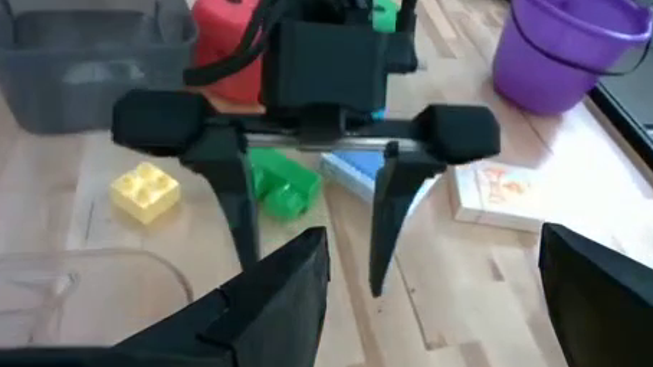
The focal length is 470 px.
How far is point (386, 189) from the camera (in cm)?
24.4
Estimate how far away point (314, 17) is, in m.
0.232
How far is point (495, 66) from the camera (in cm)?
56.9
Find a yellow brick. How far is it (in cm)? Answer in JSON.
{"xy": [144, 189], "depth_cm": 32.0}
